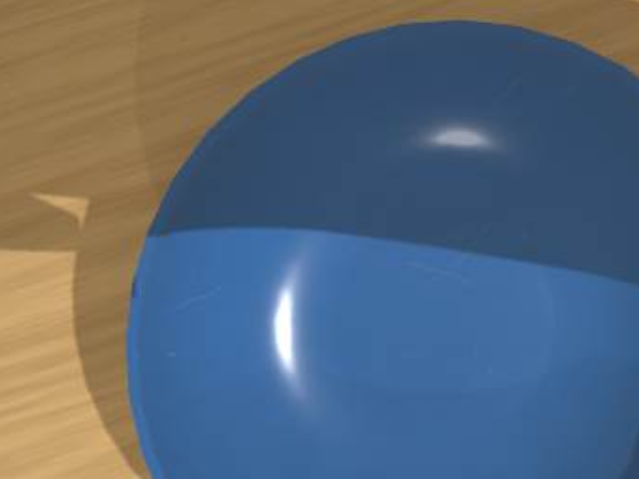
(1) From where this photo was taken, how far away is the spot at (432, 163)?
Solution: 244mm
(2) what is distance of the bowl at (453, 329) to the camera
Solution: 249mm
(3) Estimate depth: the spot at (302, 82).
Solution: 214mm
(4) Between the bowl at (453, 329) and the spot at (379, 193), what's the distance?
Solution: 48mm
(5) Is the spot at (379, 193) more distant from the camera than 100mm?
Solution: yes
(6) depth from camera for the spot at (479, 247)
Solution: 247mm
